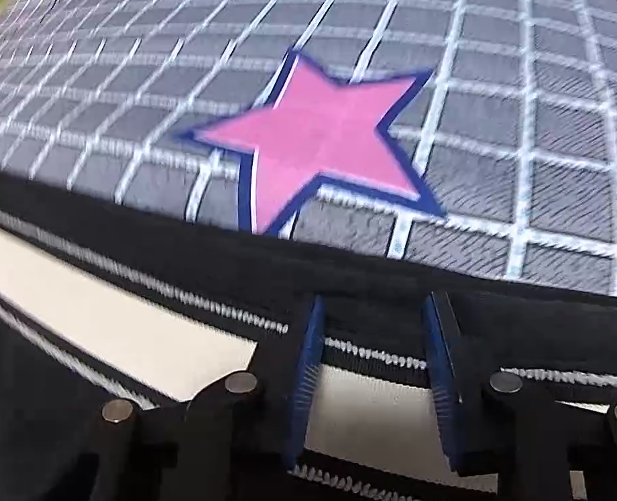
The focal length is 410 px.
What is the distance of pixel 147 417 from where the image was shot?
7.8 centimetres

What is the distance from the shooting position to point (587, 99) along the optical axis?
0.510 feet

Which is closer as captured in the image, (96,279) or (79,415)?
(79,415)

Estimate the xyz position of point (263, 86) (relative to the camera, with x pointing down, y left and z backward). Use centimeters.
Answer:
(-8.2, 2.5, -19.8)

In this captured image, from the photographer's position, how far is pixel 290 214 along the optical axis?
0.152 m

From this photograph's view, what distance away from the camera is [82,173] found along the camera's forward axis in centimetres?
18.9

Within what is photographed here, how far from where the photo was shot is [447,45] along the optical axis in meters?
0.190

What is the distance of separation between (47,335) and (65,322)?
0.035ft

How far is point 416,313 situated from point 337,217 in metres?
0.048

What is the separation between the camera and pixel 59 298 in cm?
14.6

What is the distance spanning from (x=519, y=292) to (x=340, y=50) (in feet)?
0.516

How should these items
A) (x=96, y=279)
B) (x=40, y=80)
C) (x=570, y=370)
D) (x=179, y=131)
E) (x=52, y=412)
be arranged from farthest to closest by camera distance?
1. (x=40, y=80)
2. (x=179, y=131)
3. (x=96, y=279)
4. (x=52, y=412)
5. (x=570, y=370)

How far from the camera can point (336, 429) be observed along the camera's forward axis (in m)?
0.108

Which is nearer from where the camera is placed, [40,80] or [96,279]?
[96,279]

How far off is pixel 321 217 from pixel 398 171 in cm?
3.5

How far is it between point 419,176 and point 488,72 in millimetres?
78

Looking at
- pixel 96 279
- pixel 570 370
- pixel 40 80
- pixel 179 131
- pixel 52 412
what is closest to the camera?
pixel 570 370

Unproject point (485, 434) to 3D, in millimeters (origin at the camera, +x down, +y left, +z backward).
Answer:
(36, -32, -69)

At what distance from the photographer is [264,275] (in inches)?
5.34

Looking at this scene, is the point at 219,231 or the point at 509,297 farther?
the point at 219,231

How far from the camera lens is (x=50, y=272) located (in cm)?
15.3

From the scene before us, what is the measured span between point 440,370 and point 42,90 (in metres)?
0.322

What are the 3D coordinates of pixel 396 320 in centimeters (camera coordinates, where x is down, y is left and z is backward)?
(2.1, -2.6, -11.9)
